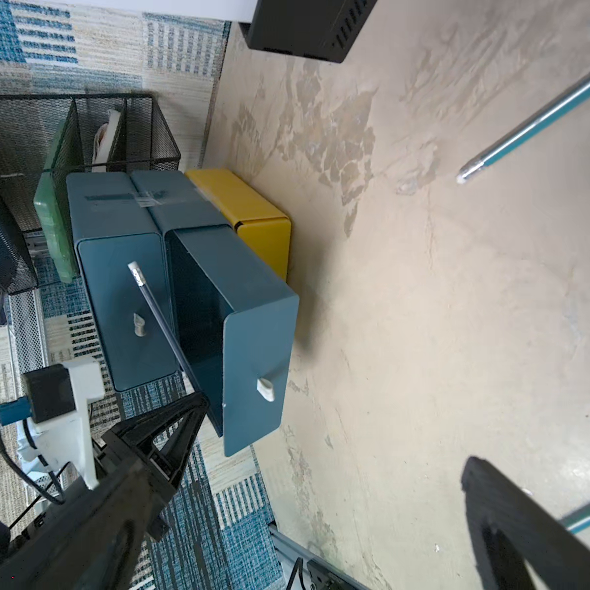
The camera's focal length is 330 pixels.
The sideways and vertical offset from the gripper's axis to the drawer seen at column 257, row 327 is 4.2 cm to the left and 6.2 cm down.
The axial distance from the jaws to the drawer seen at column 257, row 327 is 17.5 cm.
